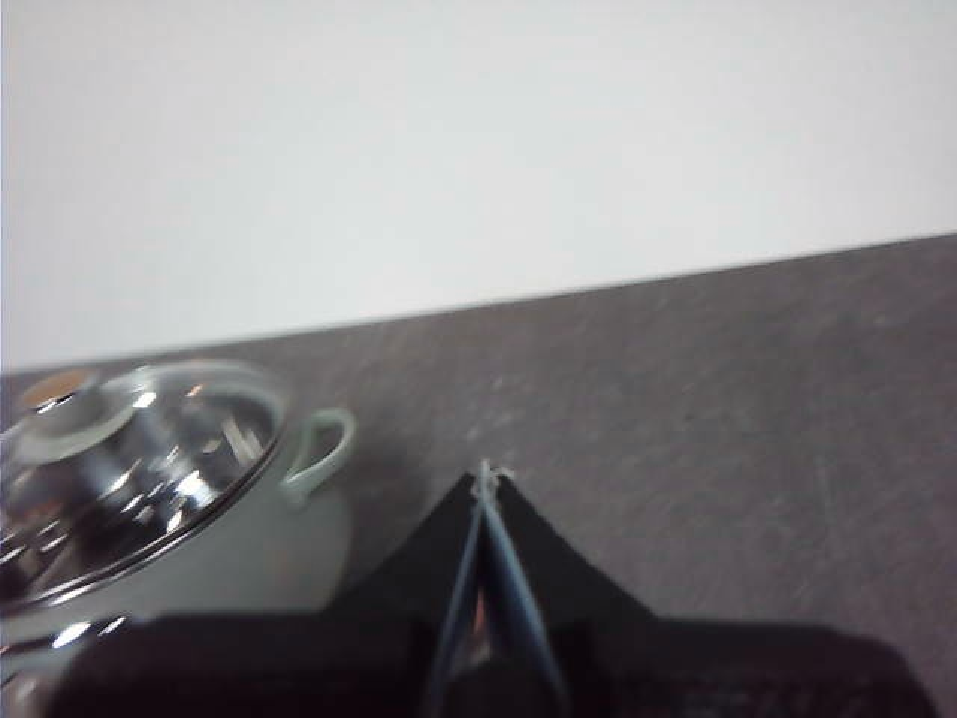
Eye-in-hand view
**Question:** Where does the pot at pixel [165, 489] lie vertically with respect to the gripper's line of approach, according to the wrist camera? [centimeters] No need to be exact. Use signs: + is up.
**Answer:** -20

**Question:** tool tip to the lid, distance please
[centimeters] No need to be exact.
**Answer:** 43

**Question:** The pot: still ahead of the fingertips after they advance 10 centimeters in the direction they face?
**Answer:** Yes.

